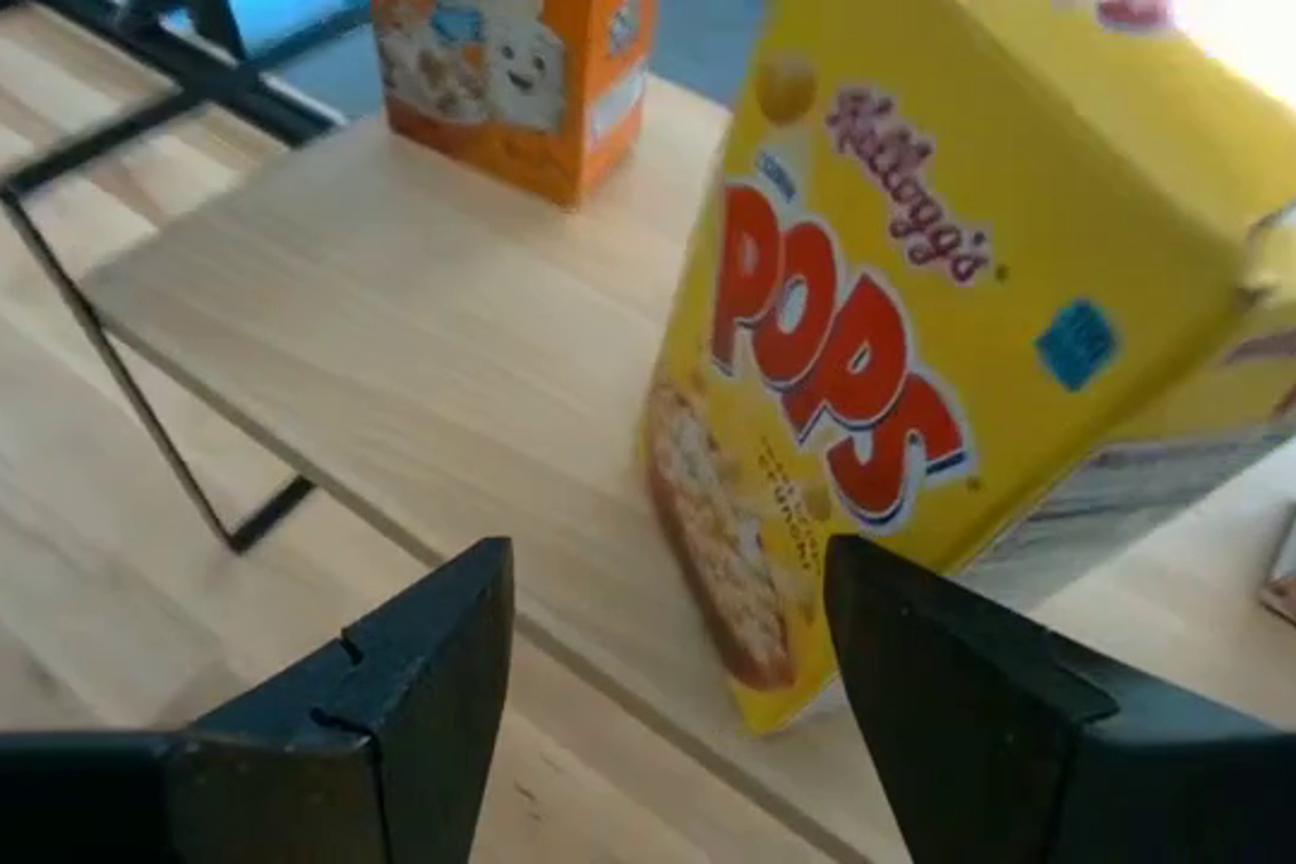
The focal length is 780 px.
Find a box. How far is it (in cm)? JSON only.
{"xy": [512, 73], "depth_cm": 21.2}
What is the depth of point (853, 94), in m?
0.09
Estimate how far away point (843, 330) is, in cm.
10.3
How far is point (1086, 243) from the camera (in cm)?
6.8
